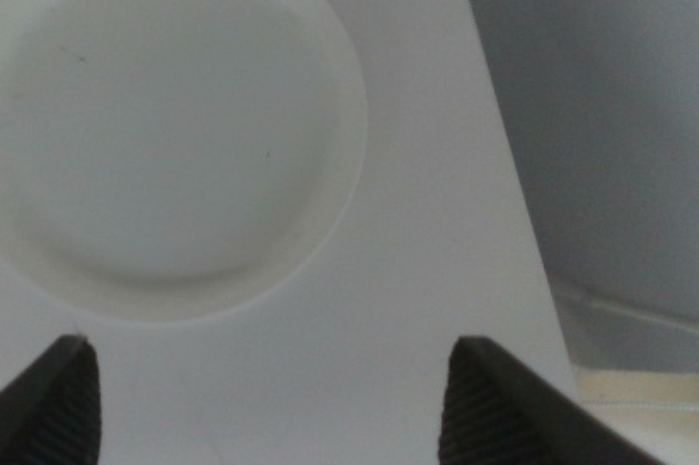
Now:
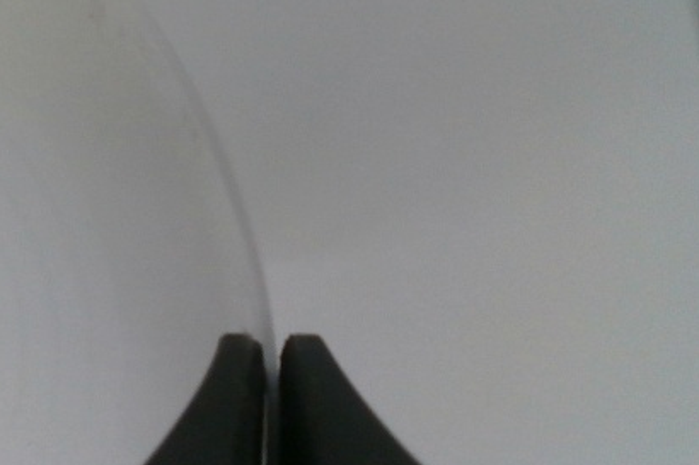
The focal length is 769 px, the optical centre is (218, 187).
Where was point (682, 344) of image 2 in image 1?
[448, 186]
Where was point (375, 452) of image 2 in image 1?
on the gripper
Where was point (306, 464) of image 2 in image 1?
on the gripper
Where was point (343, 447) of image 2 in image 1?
on the gripper
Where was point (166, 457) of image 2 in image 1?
on the gripper
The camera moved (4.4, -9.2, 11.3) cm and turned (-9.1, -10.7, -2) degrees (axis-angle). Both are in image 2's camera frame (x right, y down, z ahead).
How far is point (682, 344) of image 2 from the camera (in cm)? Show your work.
Same point in image 1: (448, 186)
Lens distortion: small
Corrected for the turn = (448, 186) rotated by (9.1, 10.7, 2) degrees = (622, 69)
Parallax in y = 69 − 344 = -275 px
Pixels from centre = 69 − 187 = -118 px
Depth = (focal length × move down − pixels from centre × move ahead) ÷ parallax = (769 × (-9.2) − (-118) × 11.3) ÷ (-275) = (-7074.8 − (-1333.4)) ÷ (-275) = -5741.4 ÷ (-275) = 20.9 cm
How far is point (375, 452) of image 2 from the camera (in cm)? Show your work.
Same point in image 1: it moves with the camera, so can't triangulate
Estimated depth ≈ 8.2 cm
